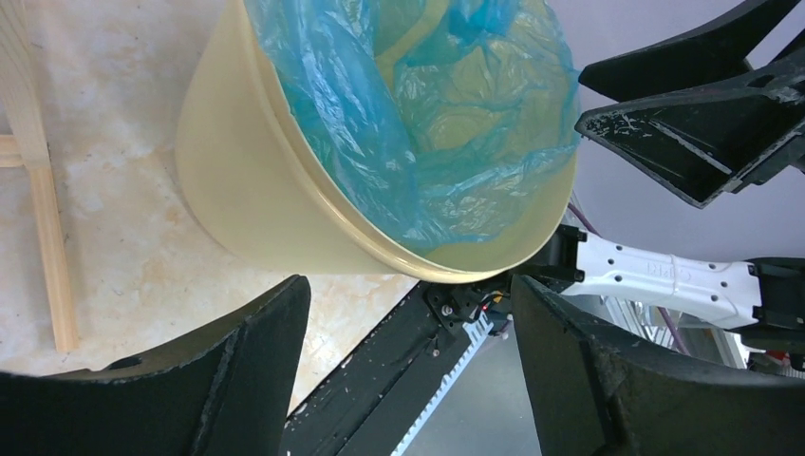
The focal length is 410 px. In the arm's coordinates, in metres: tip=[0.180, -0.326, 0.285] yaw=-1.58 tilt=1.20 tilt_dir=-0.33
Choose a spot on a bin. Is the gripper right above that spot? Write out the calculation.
Bin: pixel (247, 190)
Going straight down, the gripper lands at: (212, 302)
Gap right in the image ~ -0.029 m (measured parallel to the ground, though from here the point appears right of the landing spot)
Gap up in the image ~ 0.055 m
Image right, in the arm's axes = (cos(yaw), sin(yaw)) = (cos(-1.58), sin(-1.58)) = (-0.009, -1.000)
Image up, in the arm's axes = (-sin(yaw), cos(yaw)) = (1.000, -0.009)
Move = gap right * image right + gap up * image up = -0.029 * (-0.009, -1.000) + 0.055 * (1.000, -0.009) = (0.055, 0.029) m
Target = tip + move = (0.180, -0.326) + (0.055, 0.029) = (0.235, -0.297) m
Distance to move = sqrt(0.055**2 + 0.029**2) = 0.062 m
Lined up (within 0.02 m)? 0.062 >= 0.02, so no
